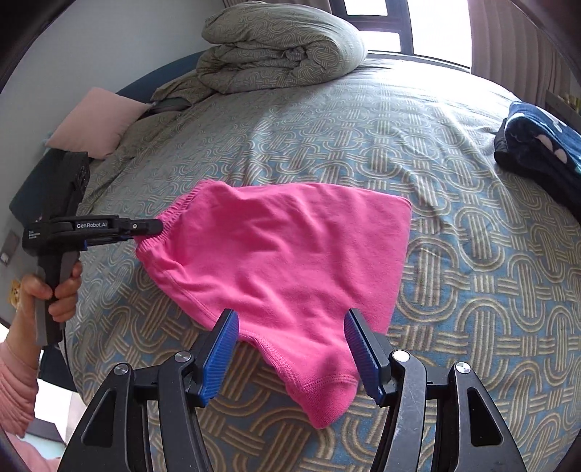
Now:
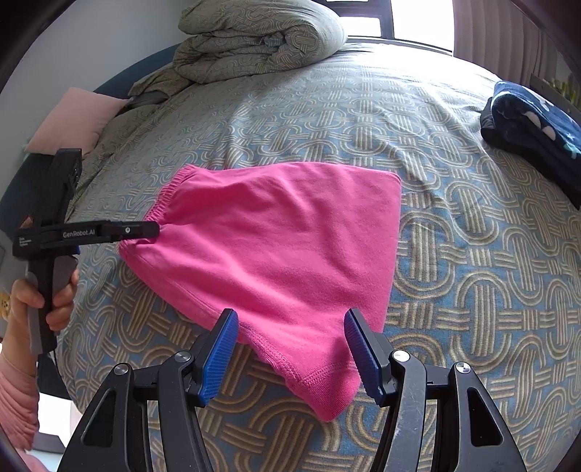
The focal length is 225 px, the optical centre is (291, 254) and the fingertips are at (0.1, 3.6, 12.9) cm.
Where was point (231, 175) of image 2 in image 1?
[249, 191]
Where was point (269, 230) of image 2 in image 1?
[282, 247]
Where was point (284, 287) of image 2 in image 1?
[293, 302]
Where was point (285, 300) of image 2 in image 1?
[292, 313]
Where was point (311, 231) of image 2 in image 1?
[322, 252]
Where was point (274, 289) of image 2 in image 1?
[283, 303]
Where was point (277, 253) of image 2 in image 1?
[288, 271]
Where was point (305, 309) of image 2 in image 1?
[311, 323]
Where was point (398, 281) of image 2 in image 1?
[402, 304]
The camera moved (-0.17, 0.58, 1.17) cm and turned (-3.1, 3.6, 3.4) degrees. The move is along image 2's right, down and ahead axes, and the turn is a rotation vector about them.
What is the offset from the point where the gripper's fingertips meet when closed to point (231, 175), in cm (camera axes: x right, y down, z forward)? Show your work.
Same point in image 1: (249, 191)
Lens distortion: small
With the camera's turn undone = (249, 191) rotated by (3.1, -3.6, -3.4) degrees = (229, 180)
Parallax in y = 180 - 175 = 5 px, too small to triangulate
Depth: about 22.6 cm
Right of the camera: about -6.5 cm
Down from the camera: about -8.6 cm
Offset = (right, down, depth) - fingertips = (-6.5, -8.6, 22.6) - (0.1, 3.6, 12.9) = (-6.6, -12.2, 9.7) cm
Would closing now pinch that exact spot? no
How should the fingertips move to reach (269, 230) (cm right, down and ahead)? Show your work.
Same point in image 1: (282, 247)
Lens distortion: small
With the camera's turn undone = (282, 247) rotated by (3.1, -3.6, -3.4) degrees = (267, 236)
Parallax in y = 236 - 230 = 6 px, too small to triangulate
Depth: about 18.2 cm
Right of the camera = (x - centre x) * depth / focal length = (269 - 291) * 18.2 / 225 = -1.8 cm
Down from the camera = (y - centre y) * depth / focal length = (230 - 254) * 18.2 / 225 = -1.9 cm
Offset = (right, down, depth) - fingertips = (-1.8, -1.9, 18.2) - (0.1, 3.6, 12.9) = (-1.9, -5.5, 5.3) cm
Would closing now pinch that exact spot? no
